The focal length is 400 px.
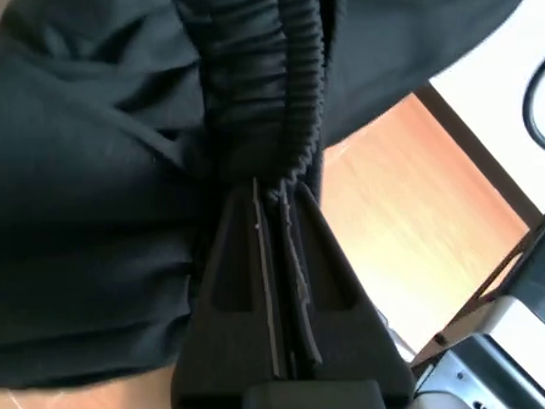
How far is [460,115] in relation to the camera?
4.979 ft

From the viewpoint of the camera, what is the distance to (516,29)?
1.20 metres

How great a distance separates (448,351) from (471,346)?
2.3 cm

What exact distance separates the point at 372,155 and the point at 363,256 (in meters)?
0.37

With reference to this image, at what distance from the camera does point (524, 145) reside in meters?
1.43

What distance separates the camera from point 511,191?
1584mm

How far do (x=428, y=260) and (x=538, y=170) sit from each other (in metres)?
0.49

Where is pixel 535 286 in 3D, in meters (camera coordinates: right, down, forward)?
(0.281, 0.088, 0.451)

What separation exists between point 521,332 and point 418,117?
1267mm

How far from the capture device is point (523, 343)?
0.43 meters

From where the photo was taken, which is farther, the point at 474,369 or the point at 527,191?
the point at 527,191

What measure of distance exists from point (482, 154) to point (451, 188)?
6.77 inches

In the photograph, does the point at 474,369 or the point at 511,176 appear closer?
the point at 474,369

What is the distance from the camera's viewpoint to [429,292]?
1423 mm

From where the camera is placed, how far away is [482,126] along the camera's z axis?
4.882ft

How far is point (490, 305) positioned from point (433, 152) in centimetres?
121.4

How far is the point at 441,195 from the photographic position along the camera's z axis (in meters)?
1.53

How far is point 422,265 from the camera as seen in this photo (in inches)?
56.70

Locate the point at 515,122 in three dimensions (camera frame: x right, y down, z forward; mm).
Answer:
(800, -271, 1395)

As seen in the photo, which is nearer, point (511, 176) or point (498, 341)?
point (498, 341)

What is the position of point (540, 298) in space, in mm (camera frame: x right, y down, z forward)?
(284, 100, 448)
